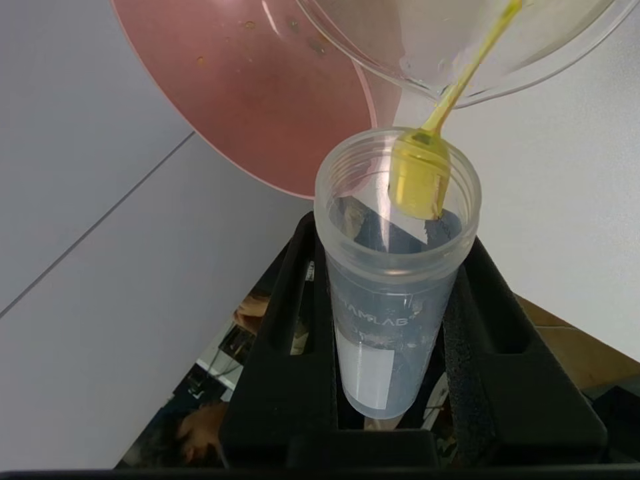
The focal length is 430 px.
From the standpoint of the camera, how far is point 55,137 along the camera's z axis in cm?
29.2

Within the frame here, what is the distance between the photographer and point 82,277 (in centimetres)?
38.1

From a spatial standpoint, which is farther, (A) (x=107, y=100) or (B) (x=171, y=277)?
(B) (x=171, y=277)

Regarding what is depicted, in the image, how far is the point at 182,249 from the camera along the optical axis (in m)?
0.492

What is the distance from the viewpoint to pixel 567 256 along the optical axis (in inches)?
10.69

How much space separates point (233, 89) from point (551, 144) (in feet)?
0.600

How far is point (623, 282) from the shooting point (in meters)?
0.259

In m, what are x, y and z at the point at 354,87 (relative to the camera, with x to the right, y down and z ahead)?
(0.020, -0.088, 0.245)

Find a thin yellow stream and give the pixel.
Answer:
(457,93)

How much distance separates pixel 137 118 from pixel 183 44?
0.126 metres

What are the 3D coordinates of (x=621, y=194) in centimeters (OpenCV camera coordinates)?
(15.7, -2.4, 21.3)

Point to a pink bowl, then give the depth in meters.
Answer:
(257, 87), 0.263 meters

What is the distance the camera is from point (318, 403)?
7.0cm

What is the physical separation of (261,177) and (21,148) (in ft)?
0.501

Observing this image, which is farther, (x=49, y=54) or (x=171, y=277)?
(x=171, y=277)

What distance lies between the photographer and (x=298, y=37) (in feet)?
0.802

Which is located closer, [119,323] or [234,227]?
[119,323]

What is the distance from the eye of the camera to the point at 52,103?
28.0cm

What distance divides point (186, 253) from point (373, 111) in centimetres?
39.1

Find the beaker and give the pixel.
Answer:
[524,60]
